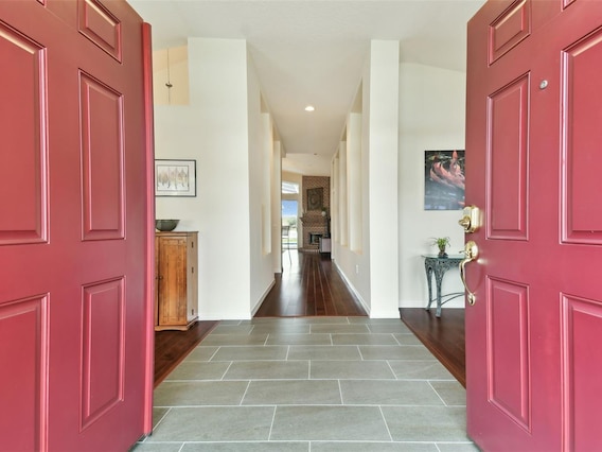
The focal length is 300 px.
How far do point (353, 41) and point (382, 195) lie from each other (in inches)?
67.1

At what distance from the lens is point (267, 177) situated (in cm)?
519

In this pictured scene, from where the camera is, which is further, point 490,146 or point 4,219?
point 490,146

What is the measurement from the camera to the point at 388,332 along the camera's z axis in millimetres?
2804

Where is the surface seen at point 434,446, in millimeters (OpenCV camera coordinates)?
(601, 991, 1332)

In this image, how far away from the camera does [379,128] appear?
3.26m

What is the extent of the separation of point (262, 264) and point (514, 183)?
11.6 ft

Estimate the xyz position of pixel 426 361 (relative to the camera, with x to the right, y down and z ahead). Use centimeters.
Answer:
(93, 100, 218)

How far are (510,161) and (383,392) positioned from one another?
144cm

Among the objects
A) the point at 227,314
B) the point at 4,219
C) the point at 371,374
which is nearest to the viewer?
the point at 4,219

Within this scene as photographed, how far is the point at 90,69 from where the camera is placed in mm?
1116

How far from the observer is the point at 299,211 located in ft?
44.3

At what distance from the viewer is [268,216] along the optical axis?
5071mm

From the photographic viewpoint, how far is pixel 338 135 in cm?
684

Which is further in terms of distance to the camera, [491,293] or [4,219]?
[491,293]

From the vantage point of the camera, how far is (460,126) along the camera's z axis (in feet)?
12.3

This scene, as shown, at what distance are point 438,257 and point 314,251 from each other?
8.82 metres

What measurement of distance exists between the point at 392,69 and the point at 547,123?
2.72 m

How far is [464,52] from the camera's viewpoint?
10.8 feet

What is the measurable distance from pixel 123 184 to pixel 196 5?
7.88 feet

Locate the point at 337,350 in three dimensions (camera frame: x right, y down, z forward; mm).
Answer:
(297, 999, 2405)

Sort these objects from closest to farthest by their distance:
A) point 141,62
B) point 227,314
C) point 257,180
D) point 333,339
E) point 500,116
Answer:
point 500,116, point 141,62, point 333,339, point 227,314, point 257,180

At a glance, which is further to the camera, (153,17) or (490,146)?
(153,17)
